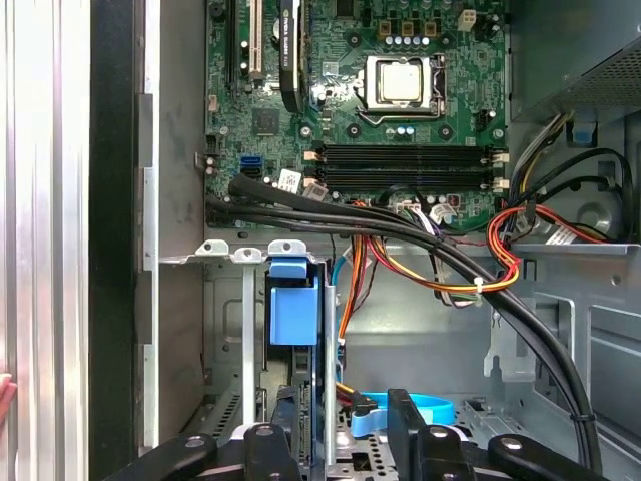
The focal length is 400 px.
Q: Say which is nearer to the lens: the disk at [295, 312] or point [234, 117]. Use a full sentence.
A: Of the disk at [295, 312] and point [234, 117], the shallower in depth is the disk at [295, 312].
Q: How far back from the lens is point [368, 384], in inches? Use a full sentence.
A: The depth of point [368, 384] is 13.2 in.
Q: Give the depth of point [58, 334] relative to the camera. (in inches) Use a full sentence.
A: Along the camera's viewing axis, point [58, 334] is 13.2 in out.
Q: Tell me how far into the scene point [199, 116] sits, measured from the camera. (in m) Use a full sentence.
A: The estimated depth of point [199, 116] from the camera is 0.308 m.
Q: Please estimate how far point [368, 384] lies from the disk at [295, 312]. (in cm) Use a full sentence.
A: Between point [368, 384] and the disk at [295, 312], the distance is 18.5 cm.
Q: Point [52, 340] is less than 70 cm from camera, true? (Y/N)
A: Y
